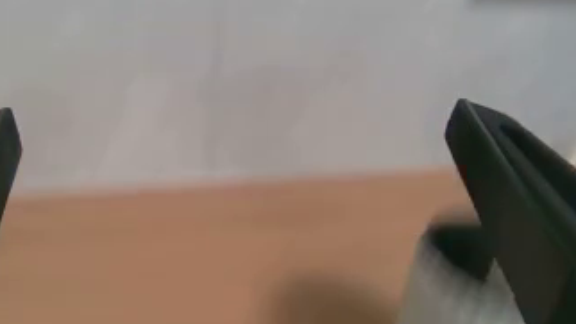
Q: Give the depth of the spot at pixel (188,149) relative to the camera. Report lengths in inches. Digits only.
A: 36.1
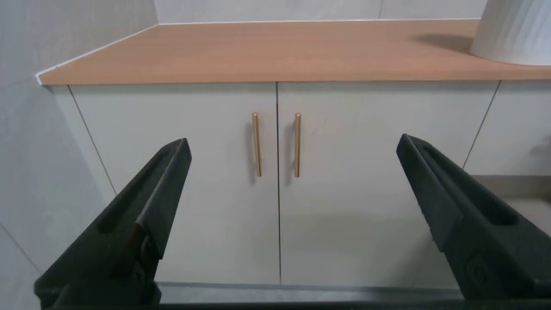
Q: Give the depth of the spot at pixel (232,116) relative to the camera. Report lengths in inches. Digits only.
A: 21.6
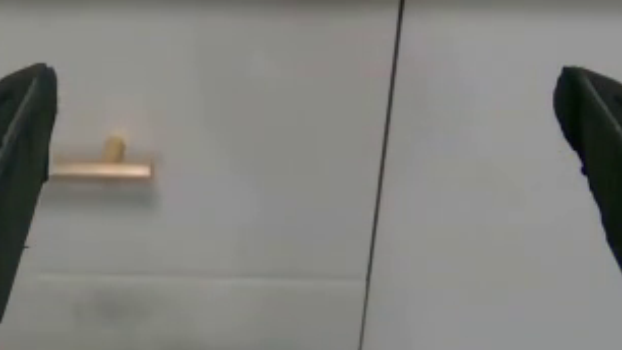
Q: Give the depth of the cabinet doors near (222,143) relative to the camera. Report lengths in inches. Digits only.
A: 15.8
